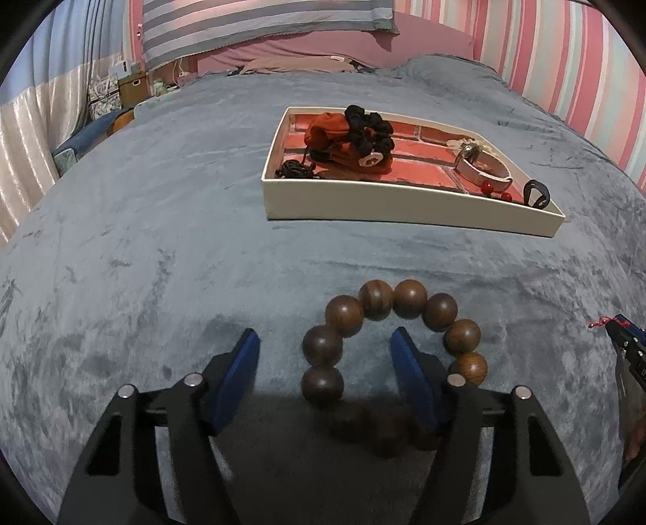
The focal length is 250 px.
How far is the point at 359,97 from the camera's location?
21.61 inches

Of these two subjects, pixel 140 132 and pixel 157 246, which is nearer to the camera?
pixel 157 246

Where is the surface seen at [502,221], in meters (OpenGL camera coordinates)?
(0.175, 0.042, -0.195)

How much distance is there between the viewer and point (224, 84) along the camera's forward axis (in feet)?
2.528

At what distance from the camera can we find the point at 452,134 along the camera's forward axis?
348mm

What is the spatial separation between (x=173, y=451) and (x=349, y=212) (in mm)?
181

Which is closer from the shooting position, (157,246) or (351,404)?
(351,404)

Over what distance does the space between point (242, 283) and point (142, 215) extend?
14.6cm

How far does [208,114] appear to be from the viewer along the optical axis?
434mm

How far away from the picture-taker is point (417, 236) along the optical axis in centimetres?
18.3

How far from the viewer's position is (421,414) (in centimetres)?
6.9

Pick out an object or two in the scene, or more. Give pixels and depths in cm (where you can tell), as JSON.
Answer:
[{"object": "striped pillow", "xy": [263, 24]}, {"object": "pale strap", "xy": [480, 170]}, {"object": "black clip", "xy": [537, 194]}, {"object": "white tray", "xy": [403, 210], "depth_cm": 18.7}]

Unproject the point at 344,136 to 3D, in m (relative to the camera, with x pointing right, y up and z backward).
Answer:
(0.019, 0.120, -0.211)

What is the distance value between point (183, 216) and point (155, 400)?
6.76 inches

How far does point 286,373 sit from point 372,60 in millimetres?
1849

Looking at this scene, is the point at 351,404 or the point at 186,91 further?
the point at 186,91

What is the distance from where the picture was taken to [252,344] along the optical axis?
0.102m

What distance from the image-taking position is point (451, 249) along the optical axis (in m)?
0.175
